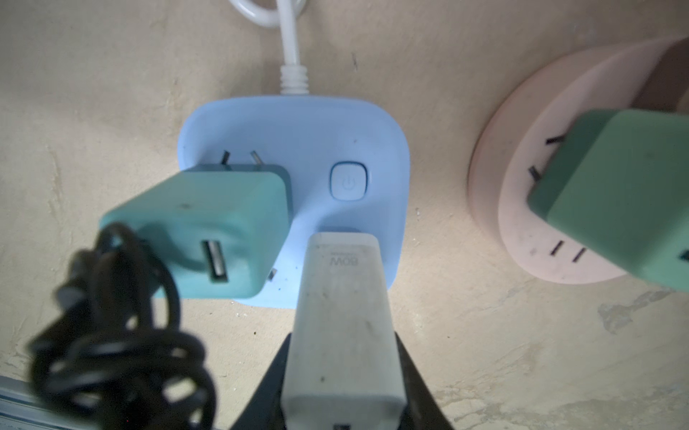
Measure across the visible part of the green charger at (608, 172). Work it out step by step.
Actual size ~ 4.8 cm
Opposite edges: (608, 109), (608, 259)
Size in the image = 259 - 109 = 150 px
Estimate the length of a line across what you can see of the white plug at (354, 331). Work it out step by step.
Actual size ~ 3.0 cm
Opposite edges: (293, 331), (393, 331)
Size in the image = 393 - 293 = 100 px
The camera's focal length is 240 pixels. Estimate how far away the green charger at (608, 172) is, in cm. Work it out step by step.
Depth = focal length * actual size / size in the image = 240 * 4.8 / 150 = 7.7 cm
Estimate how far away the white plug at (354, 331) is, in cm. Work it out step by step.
Depth = focal length * actual size / size in the image = 240 * 3.0 / 100 = 7.2 cm
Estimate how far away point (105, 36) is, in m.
0.11
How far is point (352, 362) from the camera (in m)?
0.06
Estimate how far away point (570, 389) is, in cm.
20.3
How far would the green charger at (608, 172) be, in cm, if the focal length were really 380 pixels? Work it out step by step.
Depth = focal length * actual size / size in the image = 380 * 4.8 / 150 = 12.2 cm
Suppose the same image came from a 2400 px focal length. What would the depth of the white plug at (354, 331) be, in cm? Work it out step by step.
Depth = focal length * actual size / size in the image = 2400 * 3.0 / 100 = 72.0 cm
